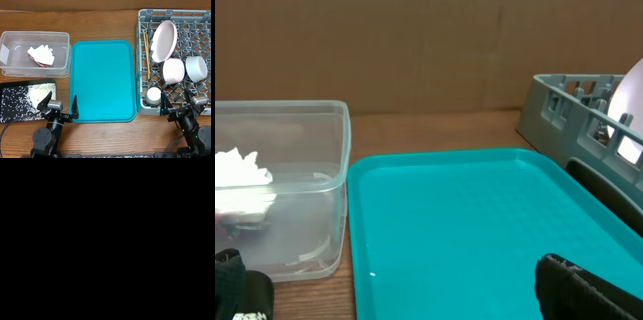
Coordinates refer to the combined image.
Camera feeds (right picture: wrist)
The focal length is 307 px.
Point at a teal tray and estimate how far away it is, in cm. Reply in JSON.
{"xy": [466, 234], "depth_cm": 33.6}
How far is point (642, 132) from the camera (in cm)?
43.8
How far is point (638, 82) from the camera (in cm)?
44.4
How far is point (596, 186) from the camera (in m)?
0.39
